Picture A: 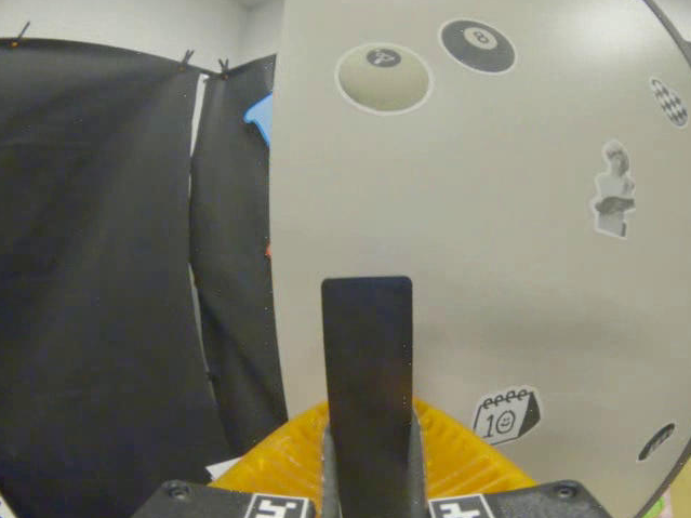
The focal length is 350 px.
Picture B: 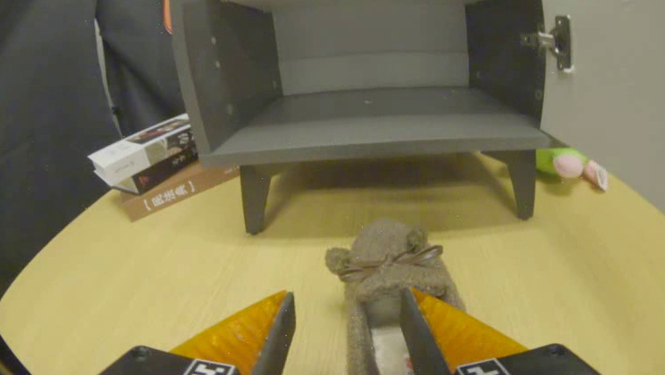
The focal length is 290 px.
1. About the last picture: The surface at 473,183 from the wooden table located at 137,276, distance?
19.8 in
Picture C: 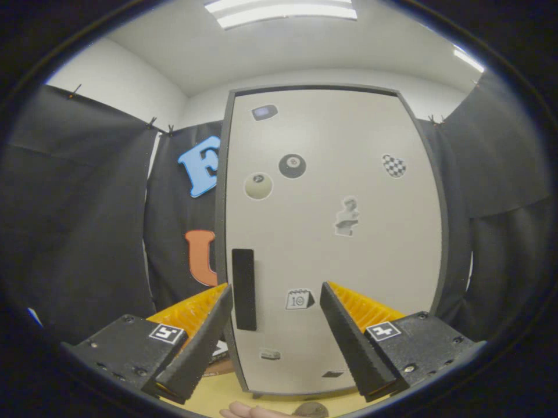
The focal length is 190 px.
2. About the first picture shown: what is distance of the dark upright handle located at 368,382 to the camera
4.5 in
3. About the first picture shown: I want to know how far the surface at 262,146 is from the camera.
44.4 in
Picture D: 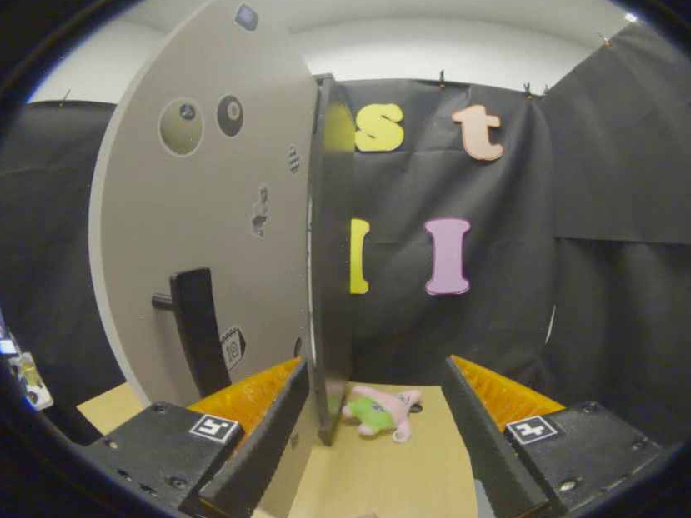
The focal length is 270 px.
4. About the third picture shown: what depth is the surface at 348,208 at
10.0 in
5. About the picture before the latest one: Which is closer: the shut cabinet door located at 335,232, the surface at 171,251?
the shut cabinet door located at 335,232
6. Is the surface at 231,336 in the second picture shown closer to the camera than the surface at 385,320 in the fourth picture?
yep
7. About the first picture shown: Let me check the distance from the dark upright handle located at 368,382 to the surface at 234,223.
44.4 in
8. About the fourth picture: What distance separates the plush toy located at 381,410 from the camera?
23.5 in
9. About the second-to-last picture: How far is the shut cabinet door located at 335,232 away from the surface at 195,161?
43.5 in
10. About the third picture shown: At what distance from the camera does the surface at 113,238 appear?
29.3 in
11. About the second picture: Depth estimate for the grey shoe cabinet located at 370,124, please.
11.6 in
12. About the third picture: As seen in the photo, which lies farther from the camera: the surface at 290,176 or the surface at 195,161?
the surface at 195,161
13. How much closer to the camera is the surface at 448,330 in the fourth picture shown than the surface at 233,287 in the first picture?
9.3 in
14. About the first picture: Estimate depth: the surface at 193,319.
44.7 in
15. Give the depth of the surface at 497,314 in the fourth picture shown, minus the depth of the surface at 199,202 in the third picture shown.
-6.9 in
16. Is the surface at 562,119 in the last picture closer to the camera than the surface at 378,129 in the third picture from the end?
nope
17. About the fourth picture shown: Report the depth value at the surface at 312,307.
18.8 in
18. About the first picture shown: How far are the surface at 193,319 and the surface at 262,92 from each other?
37.4 in
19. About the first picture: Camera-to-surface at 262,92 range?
44.3 in
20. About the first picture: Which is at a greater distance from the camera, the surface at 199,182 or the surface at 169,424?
the surface at 199,182
